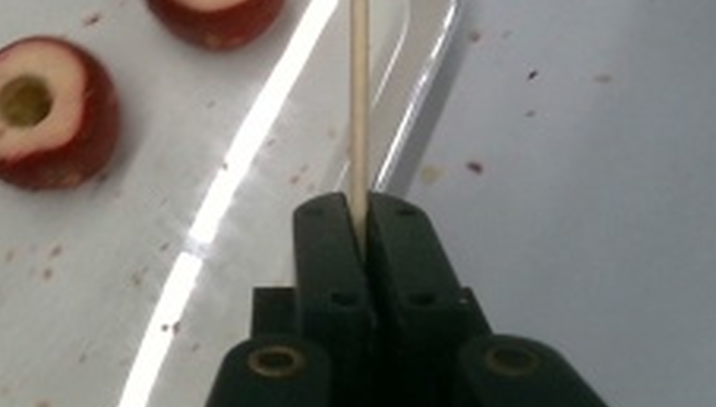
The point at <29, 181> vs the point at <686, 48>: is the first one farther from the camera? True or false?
false

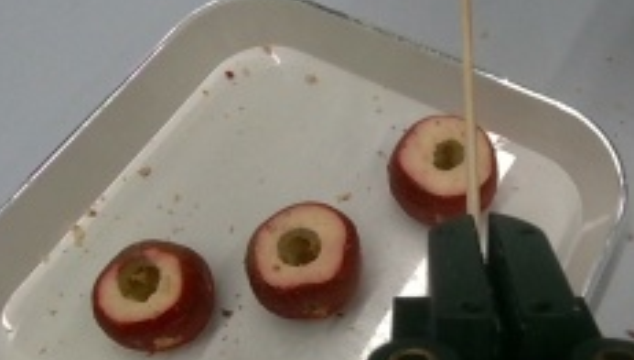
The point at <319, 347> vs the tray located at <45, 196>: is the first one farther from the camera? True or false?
false

